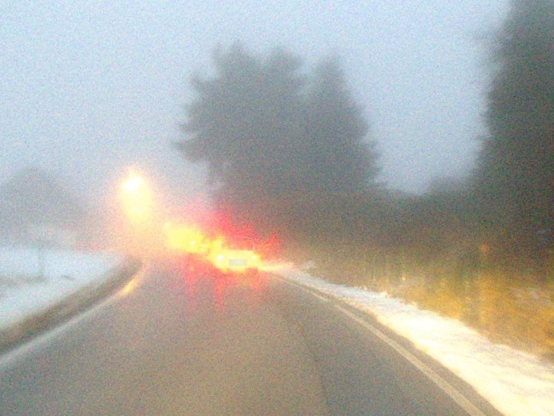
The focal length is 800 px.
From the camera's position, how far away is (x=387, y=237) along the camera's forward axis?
74.1ft

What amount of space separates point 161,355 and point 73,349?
4.91 ft

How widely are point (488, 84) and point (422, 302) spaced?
4.17 m

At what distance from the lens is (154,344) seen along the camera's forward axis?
434 inches

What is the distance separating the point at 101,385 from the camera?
7957mm

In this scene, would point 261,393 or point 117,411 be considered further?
point 261,393

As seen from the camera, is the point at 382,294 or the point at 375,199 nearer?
the point at 382,294

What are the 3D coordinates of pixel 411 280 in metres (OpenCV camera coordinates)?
(3.04, 1.55, 17.84)

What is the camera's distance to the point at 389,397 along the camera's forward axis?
7374mm

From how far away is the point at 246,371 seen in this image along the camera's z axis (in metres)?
8.74

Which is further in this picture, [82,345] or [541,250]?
[82,345]

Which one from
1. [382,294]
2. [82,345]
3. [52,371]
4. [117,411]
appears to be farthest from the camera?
[382,294]

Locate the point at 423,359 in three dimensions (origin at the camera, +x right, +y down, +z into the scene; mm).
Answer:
(1749, 1732, 9461)

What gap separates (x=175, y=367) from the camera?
9.12 m

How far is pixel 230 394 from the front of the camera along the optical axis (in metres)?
7.50

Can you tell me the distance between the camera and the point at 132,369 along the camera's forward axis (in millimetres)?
8958

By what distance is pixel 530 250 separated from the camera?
1027 cm

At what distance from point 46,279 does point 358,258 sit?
9.08 meters

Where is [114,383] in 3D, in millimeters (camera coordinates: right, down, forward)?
(-1614, 1674, 8123)

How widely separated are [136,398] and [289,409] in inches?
57.1

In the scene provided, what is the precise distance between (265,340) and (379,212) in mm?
21646

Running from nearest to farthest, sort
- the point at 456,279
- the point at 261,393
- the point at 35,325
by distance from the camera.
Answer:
1. the point at 261,393
2. the point at 35,325
3. the point at 456,279

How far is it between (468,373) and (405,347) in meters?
1.97
